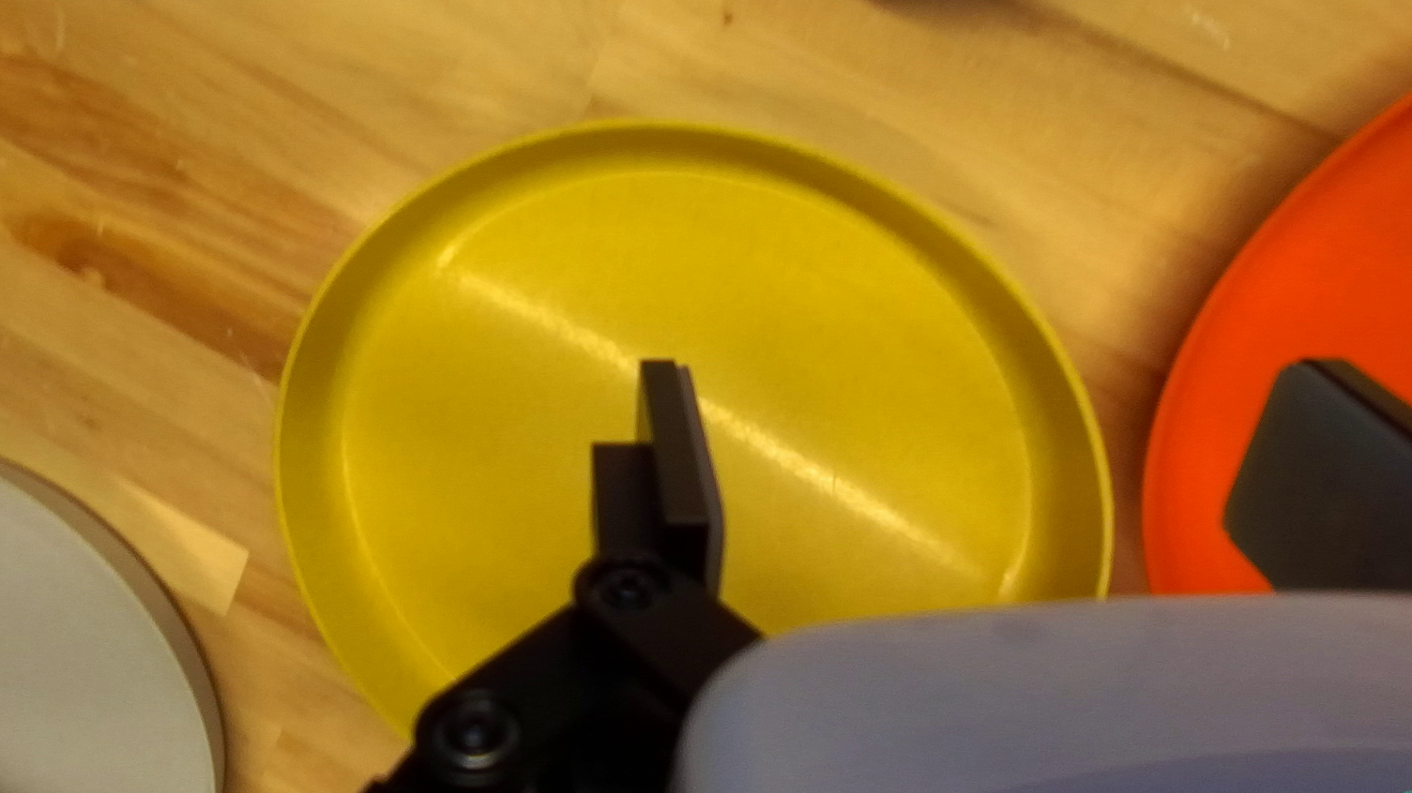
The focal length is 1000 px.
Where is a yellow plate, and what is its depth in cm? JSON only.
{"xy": [627, 243], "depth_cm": 29.4}
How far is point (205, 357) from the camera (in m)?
0.352
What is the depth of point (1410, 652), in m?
0.074
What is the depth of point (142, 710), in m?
0.412
